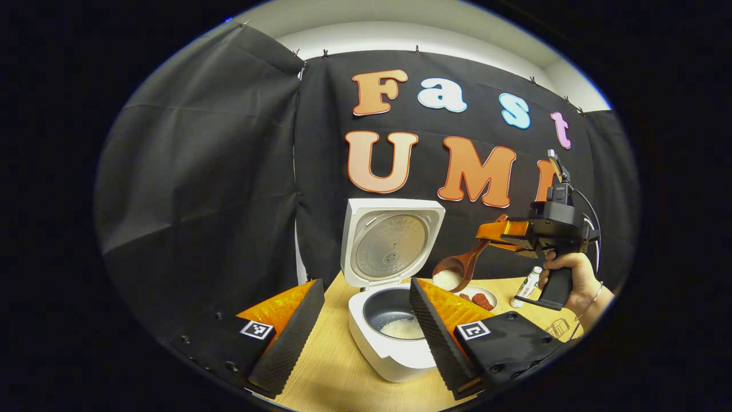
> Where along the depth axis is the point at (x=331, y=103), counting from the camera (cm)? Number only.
78.3
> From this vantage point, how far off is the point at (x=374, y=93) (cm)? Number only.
71.0
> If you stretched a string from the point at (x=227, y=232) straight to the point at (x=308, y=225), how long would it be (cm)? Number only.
44.1
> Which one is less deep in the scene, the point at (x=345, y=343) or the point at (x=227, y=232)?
point at (x=345, y=343)
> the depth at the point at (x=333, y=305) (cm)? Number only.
51.1
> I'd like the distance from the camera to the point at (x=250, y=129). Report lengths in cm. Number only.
55.3
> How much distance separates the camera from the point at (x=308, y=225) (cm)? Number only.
91.0
